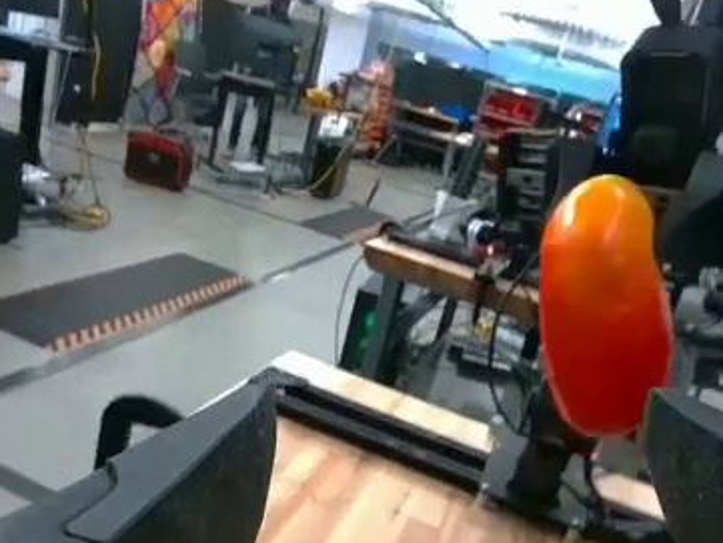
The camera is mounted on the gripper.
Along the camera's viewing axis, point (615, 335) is 273 mm out.
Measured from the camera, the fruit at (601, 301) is 275 mm away.
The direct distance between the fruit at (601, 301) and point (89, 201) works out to 4818 mm.
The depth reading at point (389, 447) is 806 mm.
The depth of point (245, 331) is 3298 mm.
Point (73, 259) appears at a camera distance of 3704 mm.
